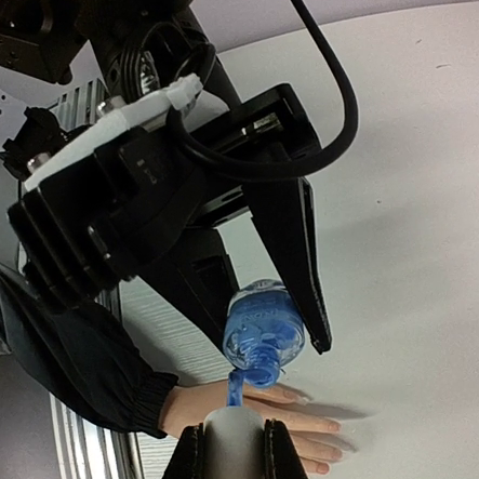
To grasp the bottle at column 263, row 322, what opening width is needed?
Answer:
The bottle at column 263, row 322: about 3.1 cm.
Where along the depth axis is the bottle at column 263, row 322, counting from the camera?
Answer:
Roughly 14.0 cm.
